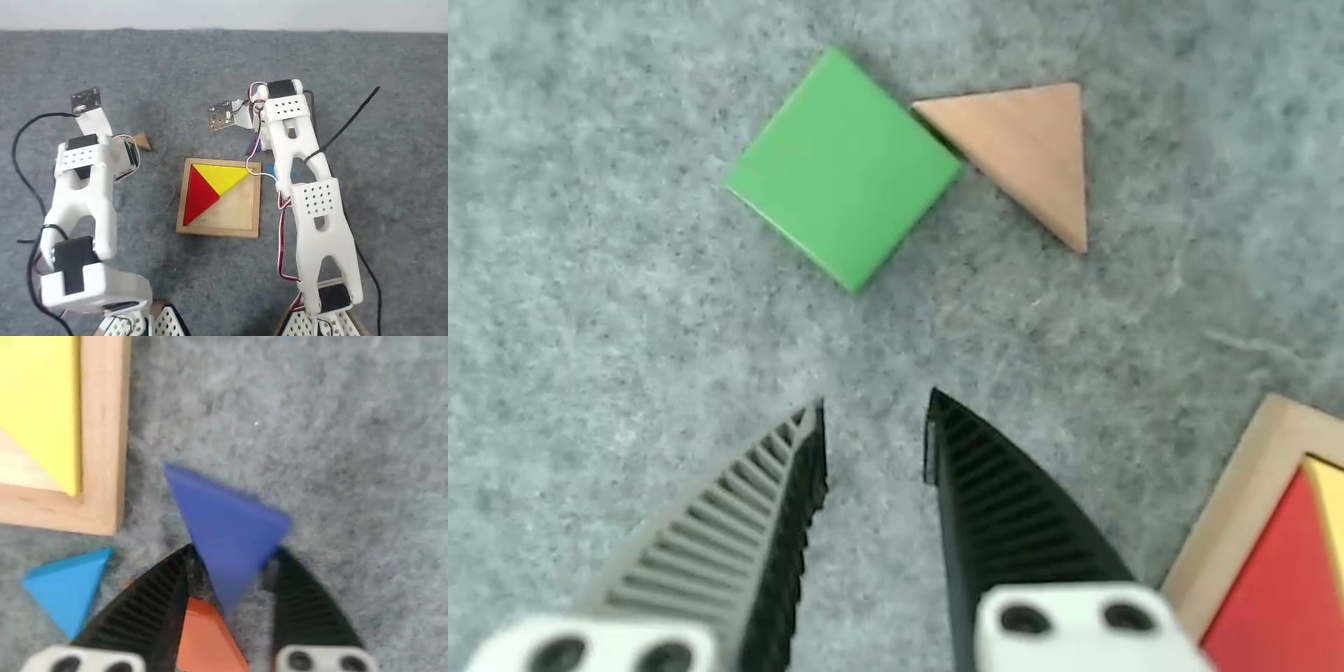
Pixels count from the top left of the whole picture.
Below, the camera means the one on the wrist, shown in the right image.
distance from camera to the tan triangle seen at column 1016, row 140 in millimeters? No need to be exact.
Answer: 130 millimetres
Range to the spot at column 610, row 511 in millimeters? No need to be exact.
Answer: 148 millimetres
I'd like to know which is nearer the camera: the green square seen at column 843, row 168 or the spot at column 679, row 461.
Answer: The green square seen at column 843, row 168
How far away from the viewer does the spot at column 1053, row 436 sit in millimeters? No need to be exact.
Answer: 151 millimetres
